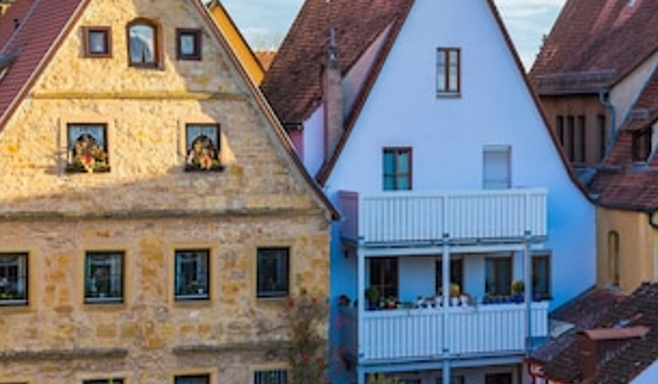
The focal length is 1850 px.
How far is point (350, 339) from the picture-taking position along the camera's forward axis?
3867cm

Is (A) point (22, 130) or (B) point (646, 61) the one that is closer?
(A) point (22, 130)

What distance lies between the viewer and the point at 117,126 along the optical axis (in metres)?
35.0

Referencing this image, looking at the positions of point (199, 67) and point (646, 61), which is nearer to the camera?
point (199, 67)

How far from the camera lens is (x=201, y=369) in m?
35.7

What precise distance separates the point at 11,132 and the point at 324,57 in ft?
29.2

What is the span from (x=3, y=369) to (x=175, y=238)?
4.13m

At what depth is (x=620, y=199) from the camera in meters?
41.4

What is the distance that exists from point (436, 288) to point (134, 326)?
25.5 ft

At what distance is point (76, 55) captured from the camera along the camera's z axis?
34.7 meters

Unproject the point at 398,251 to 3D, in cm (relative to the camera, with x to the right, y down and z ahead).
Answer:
(144, 124, 3862)

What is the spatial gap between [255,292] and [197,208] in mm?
2060

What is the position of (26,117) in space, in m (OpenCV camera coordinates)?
(-5.58, -1.37, 34.31)

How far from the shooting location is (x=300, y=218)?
120 feet

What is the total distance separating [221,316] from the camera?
3591 cm

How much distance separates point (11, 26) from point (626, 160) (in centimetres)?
1446

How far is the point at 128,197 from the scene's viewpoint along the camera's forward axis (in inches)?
1388

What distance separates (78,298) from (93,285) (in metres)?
0.44

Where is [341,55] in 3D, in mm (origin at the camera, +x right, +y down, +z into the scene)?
(287, -3030, 41024)

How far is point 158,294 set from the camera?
117 ft

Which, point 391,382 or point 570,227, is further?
point 570,227
